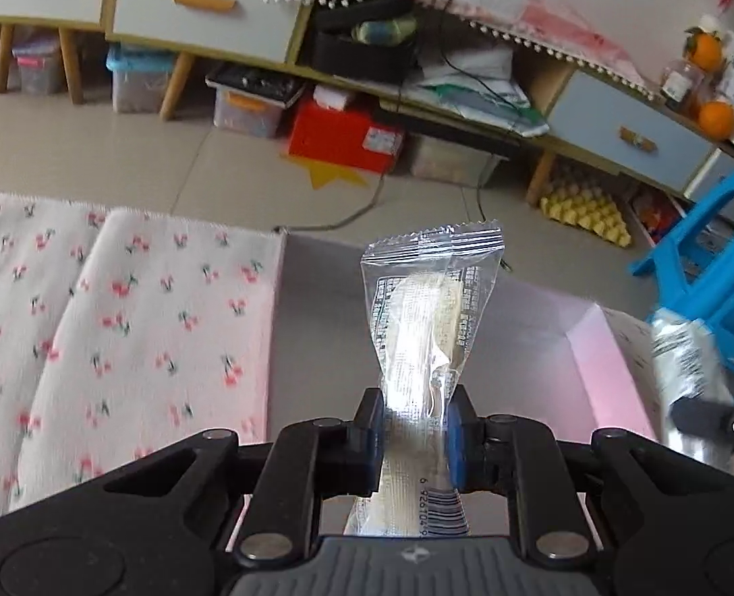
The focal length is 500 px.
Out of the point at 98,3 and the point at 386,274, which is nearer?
the point at 386,274

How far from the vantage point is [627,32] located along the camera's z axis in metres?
1.06

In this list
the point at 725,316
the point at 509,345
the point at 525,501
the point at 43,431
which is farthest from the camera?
the point at 725,316

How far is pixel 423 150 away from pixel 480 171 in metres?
0.15

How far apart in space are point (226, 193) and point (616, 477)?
904 millimetres

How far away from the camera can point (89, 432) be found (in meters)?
0.23

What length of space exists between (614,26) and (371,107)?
0.70 metres

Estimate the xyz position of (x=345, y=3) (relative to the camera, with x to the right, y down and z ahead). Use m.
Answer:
(-0.050, -0.528, 0.795)

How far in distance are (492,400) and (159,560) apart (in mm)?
298

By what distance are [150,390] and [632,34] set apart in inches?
53.70

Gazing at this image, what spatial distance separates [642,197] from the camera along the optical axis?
138.5cm

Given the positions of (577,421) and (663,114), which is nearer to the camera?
(577,421)

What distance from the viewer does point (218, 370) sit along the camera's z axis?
0.28m

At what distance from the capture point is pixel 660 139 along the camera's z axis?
100.0 centimetres

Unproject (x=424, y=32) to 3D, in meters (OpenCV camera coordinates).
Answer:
(0.113, -0.565, 0.958)

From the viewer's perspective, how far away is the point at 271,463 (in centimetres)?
8.5

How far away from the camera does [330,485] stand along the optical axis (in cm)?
9.8

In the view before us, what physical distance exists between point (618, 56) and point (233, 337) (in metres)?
1.03

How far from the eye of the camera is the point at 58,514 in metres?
0.06

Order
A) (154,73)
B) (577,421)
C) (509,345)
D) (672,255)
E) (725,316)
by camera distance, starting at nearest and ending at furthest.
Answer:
(577,421) → (509,345) → (725,316) → (154,73) → (672,255)

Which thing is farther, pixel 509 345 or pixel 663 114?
pixel 663 114

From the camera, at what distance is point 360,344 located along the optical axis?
1.066ft

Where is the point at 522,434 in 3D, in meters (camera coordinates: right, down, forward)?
(0.030, 0.027, 0.093)
